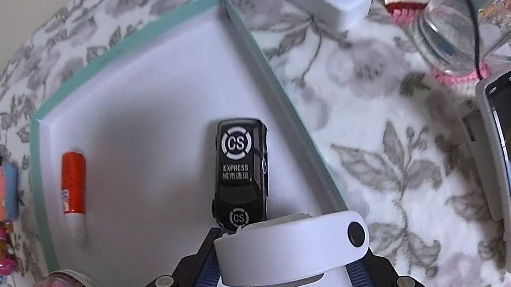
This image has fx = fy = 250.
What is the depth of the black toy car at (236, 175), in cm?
14.9
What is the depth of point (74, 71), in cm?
20.3
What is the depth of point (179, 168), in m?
0.17
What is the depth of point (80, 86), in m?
0.18
